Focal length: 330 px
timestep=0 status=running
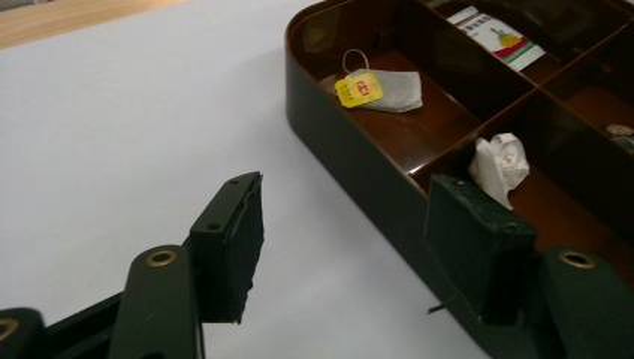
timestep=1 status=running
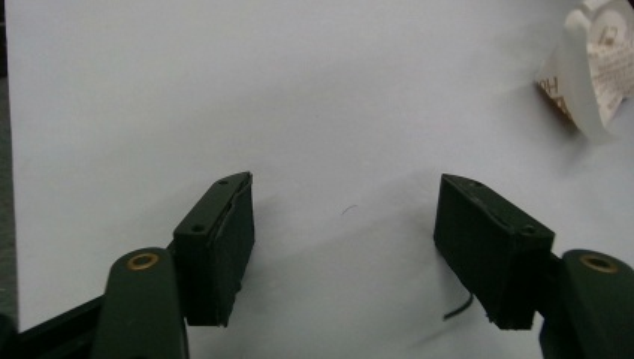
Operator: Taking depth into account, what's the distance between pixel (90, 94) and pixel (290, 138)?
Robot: 8.5 centimeters
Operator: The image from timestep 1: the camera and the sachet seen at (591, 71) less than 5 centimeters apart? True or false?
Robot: False
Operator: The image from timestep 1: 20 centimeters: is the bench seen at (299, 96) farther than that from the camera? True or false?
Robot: False
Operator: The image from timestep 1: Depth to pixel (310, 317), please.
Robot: 9.9 centimeters
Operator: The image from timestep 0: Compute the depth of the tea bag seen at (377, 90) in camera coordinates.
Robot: 24.4 centimeters
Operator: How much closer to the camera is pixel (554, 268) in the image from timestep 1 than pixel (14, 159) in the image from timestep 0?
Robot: 14.4 centimeters
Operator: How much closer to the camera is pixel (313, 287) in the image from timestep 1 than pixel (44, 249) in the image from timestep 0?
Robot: 8.0 centimeters
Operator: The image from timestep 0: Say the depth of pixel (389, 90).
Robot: 24.7 centimeters
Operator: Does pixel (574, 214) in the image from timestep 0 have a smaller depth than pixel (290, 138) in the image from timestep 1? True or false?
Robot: False
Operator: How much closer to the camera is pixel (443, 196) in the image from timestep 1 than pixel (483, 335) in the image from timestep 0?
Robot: 7.5 centimeters
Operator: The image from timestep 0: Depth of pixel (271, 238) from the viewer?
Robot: 19.4 centimeters
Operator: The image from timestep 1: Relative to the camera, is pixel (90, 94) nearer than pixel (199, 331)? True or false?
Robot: False
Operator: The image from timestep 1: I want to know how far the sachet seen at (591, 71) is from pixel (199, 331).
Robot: 14.9 centimeters
